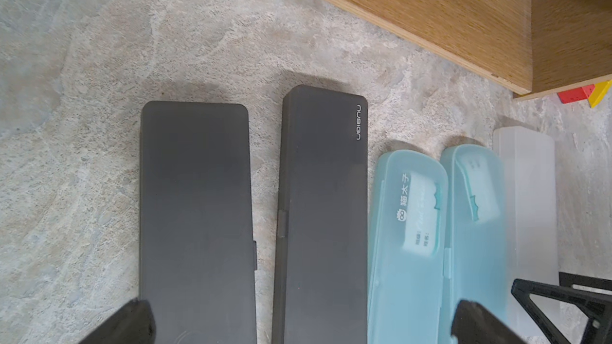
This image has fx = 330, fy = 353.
Q1. What's the depth of the branded matte black rectangular case at (319,301) in this frame, in cm? No need to be exact.
A1. Approximately 23 centimeters.

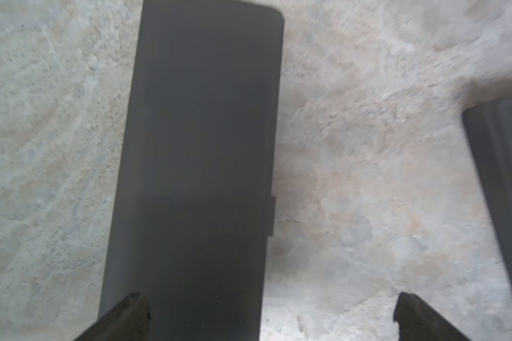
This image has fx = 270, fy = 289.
Q2. What's the depth of the branded matte black rectangular case at (193,212) in this frame, in cm? No need to be exact.
A2. Approximately 12 centimeters.

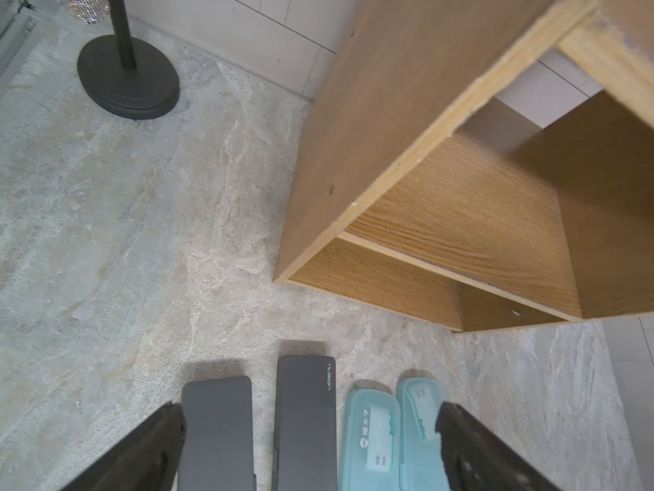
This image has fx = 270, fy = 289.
Q3. What's the depth of the branded matte black rectangular case at (305,411) in this frame, in cm? No need to be exact.
A3. Approximately 30 centimeters.

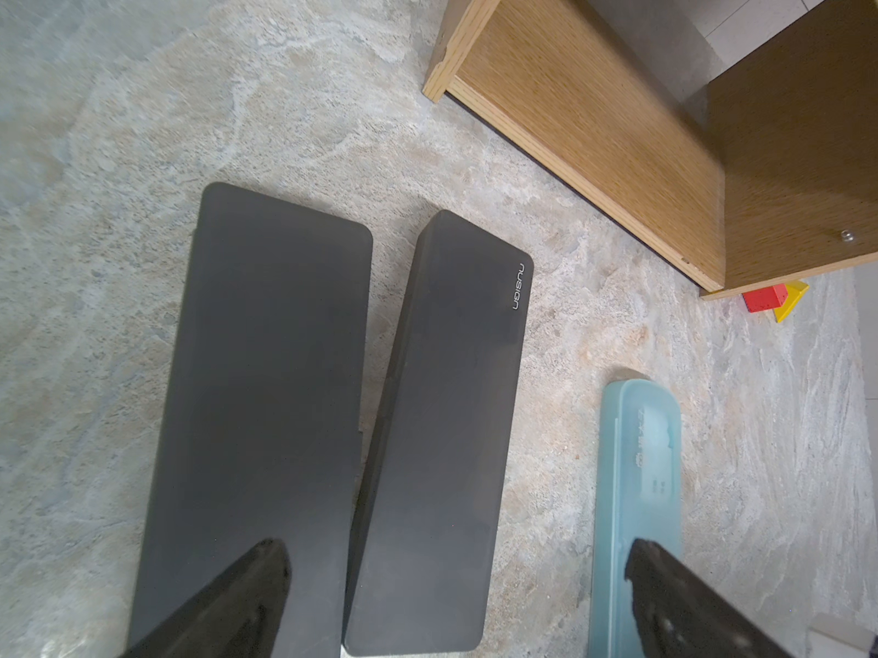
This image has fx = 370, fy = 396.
Q4. What's the depth of the branded matte black rectangular case at (432,485) in this frame, in cm? No need to be exact.
A4. Approximately 17 centimeters.

